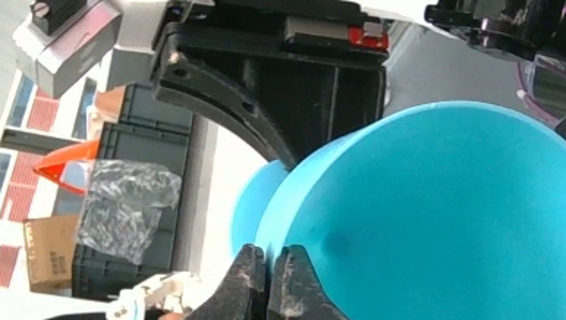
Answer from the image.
1. From the camera's point of view, is the spot at pixel (x=184, y=44) more than 40 cm away? (Y/N)
N
2. Let me know the depth of the spot at pixel (x=437, y=216).
around 18.1 cm
3. Checking: how far is the spot at pixel (x=9, y=216) from my camera right now?
around 257.1 cm
4. Distance of the spot at pixel (x=38, y=46) from camera < 40 cm? (Y/N)
Y
5. Tell me the distance from the viewpoint to the spot at pixel (x=428, y=298).
around 19.0 cm
6. Quick one: depth of the spot at pixel (x=41, y=231)?
around 233.4 cm
7. Please report the distance between the lens and the spot at pixel (x=24, y=275).
around 246.6 cm
